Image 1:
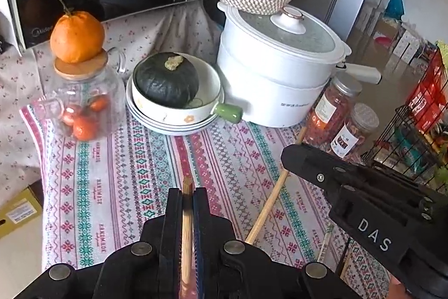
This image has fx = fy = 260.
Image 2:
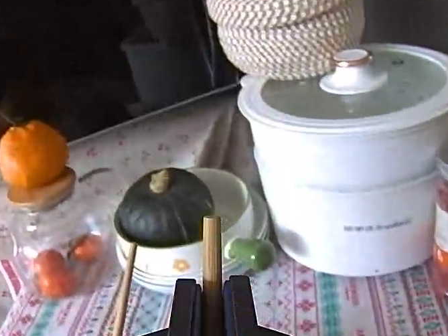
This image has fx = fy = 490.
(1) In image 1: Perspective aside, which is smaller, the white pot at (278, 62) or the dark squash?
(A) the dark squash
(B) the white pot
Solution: A
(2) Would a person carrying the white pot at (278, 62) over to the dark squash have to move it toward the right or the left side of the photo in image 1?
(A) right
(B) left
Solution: B
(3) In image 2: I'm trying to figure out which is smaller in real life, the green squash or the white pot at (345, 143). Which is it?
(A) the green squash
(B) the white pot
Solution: A
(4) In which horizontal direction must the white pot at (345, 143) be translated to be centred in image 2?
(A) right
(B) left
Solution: B
